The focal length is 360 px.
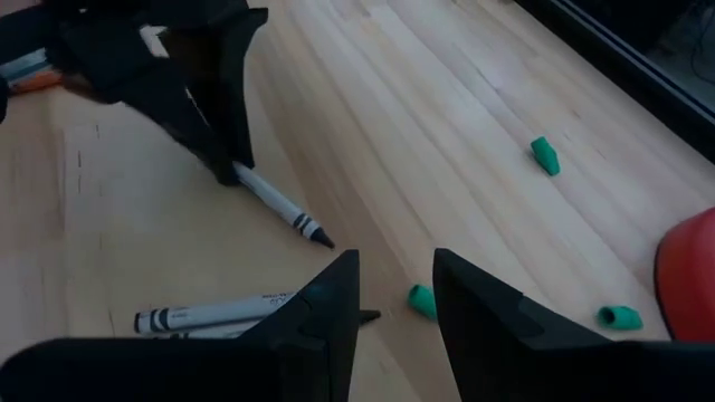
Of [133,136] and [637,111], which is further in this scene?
[637,111]

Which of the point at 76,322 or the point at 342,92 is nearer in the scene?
the point at 76,322

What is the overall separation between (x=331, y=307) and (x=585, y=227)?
192 mm

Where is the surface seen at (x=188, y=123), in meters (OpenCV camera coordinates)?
(-0.077, -0.035, 0.160)

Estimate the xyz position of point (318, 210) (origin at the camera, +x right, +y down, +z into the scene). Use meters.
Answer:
(-0.022, 0.004, 0.188)

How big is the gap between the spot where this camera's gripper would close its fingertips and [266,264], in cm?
8.1

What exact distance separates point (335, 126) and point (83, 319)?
0.513 ft

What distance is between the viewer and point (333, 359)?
0.06m

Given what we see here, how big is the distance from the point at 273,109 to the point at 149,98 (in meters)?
0.09

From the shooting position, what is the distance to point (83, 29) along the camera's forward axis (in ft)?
0.39

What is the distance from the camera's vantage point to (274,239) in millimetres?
175

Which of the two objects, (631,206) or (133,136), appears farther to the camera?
(631,206)

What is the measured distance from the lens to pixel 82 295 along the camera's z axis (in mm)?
149

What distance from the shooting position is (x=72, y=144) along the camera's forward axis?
0.625 feet

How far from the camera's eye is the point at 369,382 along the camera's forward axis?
14.5cm

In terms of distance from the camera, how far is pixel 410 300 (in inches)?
6.52

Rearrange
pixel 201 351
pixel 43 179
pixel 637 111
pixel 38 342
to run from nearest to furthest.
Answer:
1. pixel 201 351
2. pixel 38 342
3. pixel 43 179
4. pixel 637 111

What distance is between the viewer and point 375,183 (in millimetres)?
203

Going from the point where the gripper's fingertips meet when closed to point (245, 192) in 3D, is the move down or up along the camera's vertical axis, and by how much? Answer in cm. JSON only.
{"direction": "up", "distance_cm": 2.4}

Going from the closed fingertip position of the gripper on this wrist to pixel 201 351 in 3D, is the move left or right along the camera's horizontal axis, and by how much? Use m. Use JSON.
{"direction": "left", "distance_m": 0.026}

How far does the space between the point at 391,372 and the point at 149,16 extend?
0.17 meters

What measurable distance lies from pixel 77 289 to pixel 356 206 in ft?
0.42

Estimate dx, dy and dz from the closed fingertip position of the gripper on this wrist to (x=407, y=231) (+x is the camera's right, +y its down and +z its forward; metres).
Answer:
(0.013, -0.004, 0.079)

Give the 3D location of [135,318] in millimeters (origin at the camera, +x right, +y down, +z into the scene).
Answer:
(-92, 47, 146)

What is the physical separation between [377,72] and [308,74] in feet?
0.16

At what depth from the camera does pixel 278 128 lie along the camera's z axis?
0.712 ft

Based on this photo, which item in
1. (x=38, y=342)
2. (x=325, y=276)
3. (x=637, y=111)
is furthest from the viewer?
(x=637, y=111)
